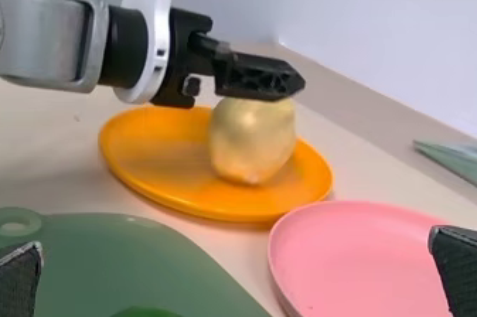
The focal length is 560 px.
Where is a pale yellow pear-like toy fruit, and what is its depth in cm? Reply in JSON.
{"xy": [252, 139], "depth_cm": 44.0}
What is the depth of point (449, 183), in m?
0.554
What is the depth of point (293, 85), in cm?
41.3
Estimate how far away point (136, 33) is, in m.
0.336
